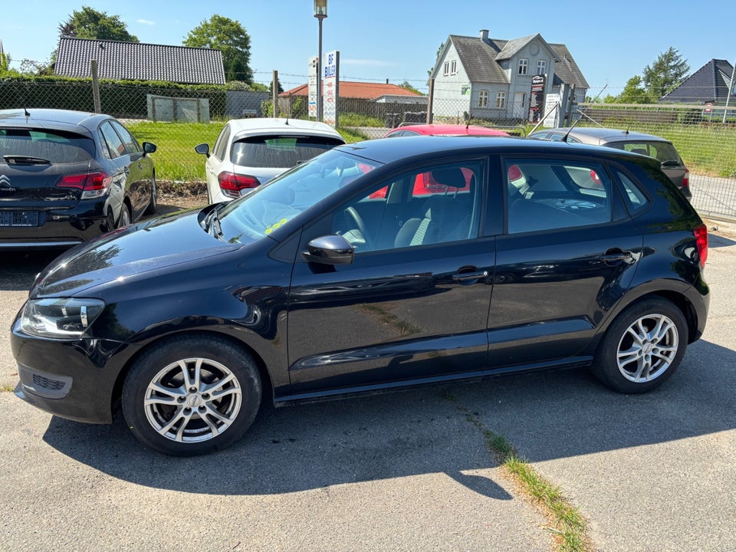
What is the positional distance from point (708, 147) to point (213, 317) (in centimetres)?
1660

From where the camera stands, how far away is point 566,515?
2.74m

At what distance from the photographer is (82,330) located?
9.47ft

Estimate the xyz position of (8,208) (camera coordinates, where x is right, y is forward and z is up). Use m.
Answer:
(-3.48, 5.57, 0.66)

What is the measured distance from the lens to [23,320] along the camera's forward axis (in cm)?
311

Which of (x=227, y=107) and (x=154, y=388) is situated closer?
(x=154, y=388)

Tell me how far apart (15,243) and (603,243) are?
17.6ft

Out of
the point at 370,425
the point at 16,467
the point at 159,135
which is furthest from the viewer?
the point at 159,135

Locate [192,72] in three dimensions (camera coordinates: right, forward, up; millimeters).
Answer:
(-14816, 48500, 17140)

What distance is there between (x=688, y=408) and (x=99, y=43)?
183 feet

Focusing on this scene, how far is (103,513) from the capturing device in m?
2.68

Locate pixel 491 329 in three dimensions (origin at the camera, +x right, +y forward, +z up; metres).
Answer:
(0.75, 3.51, -0.32)

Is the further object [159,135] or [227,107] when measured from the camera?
[227,107]

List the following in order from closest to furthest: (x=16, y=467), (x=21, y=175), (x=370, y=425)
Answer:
(x=16, y=467) < (x=370, y=425) < (x=21, y=175)

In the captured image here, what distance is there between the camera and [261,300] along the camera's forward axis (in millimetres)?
3031

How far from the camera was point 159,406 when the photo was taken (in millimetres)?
3047

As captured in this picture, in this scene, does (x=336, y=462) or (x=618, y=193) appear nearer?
(x=336, y=462)

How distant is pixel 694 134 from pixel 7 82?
2202 cm

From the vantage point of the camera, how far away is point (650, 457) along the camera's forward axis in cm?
327

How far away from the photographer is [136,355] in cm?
296

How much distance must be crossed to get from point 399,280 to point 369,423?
945 millimetres

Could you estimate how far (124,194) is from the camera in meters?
6.62

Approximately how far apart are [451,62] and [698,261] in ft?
202
